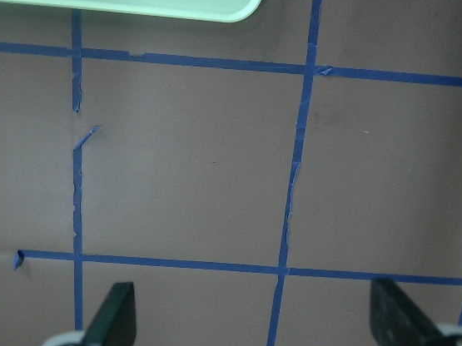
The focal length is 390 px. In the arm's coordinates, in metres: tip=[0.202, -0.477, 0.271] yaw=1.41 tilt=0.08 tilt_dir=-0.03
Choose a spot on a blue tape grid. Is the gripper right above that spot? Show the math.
Blue tape grid: at (78, 52)
Going straight down, the gripper lands at: (231, 157)
Offset right in the image: about -0.156 m
Offset up in the image: about 0.117 m
Image right, in the arm's axes = (cos(yaw), sin(yaw)) = (cos(1.41), sin(1.41)) = (0.160, 0.987)
Image up, in the arm's axes = (-sin(yaw), cos(yaw)) = (-0.987, 0.160)
Move = offset right * image right + offset up * image up = -0.156 * (0.160, 0.987) + 0.117 * (-0.987, 0.160) = (-0.140, -0.135) m
Target = tip + move = (0.202, -0.477) + (-0.140, -0.135) = (0.062, -0.612) m
Length of the move = sqrt((-0.140)^2 + (-0.135)^2) = 0.194 m
Lined up (within 0.02 m)? 0.194 >= 0.02, so no
